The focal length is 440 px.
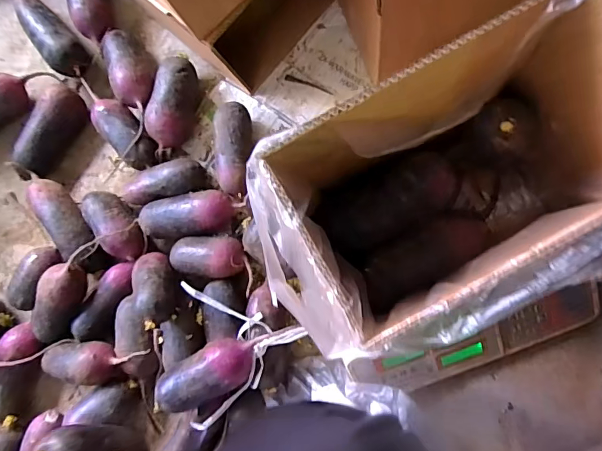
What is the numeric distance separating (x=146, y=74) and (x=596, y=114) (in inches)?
22.85

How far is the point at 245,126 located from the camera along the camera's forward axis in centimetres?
64.0

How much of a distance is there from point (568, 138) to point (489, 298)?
203 millimetres

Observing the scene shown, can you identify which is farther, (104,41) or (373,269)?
(104,41)

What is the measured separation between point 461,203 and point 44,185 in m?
0.566

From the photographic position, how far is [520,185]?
49.8cm

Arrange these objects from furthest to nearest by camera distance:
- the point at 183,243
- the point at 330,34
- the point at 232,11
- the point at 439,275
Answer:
the point at 330,34
the point at 183,243
the point at 232,11
the point at 439,275

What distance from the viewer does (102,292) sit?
0.617 m

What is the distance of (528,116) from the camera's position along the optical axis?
40.4cm

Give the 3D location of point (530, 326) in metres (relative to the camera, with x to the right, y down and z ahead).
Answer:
(0.284, 0.125, 0.537)

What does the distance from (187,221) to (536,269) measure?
0.457 meters

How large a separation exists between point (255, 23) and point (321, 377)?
0.497 metres

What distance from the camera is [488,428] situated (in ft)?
1.845

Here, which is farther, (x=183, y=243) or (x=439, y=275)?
(x=183, y=243)

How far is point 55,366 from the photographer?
60.2 cm

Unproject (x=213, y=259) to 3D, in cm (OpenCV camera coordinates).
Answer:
(-11.5, 4.6, 58.9)

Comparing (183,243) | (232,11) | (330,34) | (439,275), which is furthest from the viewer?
(330,34)

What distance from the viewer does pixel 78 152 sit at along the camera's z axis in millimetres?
729

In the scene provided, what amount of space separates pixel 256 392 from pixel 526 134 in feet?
1.408

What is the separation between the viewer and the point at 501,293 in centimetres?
25.9

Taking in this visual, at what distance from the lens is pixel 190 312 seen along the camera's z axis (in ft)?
1.971

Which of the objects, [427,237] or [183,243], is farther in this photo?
[183,243]

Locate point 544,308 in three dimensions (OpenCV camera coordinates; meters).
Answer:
(0.300, 0.102, 0.533)
